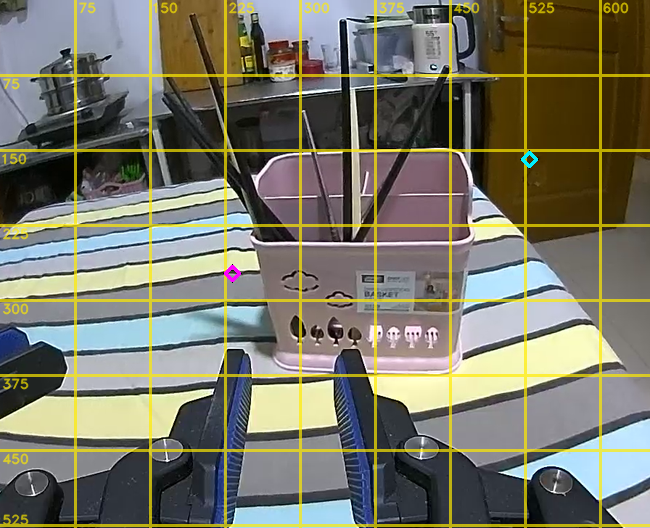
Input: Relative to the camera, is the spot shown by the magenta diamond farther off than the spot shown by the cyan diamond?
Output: no
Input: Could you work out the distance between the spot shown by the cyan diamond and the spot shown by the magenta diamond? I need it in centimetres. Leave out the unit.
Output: 148.1
